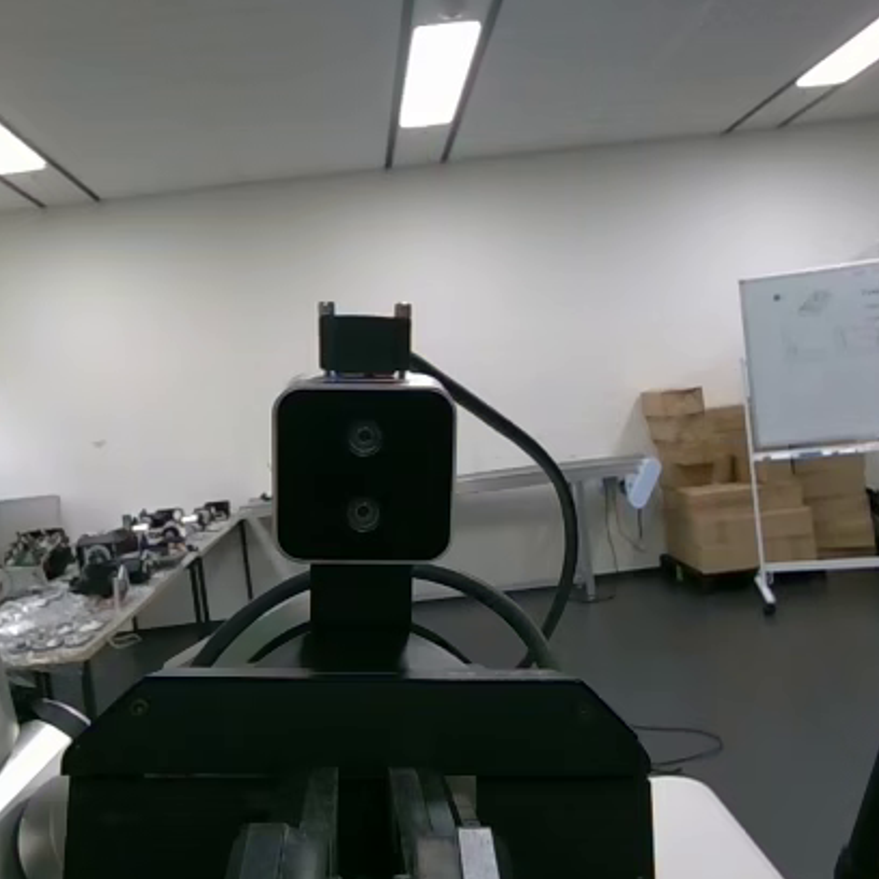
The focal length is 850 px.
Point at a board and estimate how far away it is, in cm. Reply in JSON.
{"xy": [824, 356], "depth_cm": 403.5}
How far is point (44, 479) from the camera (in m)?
5.040
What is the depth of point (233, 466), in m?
5.000
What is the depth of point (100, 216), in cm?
508.6
